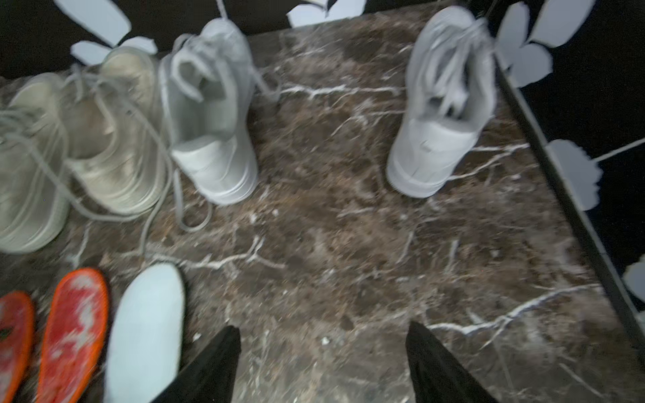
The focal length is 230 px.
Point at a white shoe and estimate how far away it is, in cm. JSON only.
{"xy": [209, 76], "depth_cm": 24.1}
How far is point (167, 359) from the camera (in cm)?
23.9
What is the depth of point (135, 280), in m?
0.274
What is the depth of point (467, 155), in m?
0.315
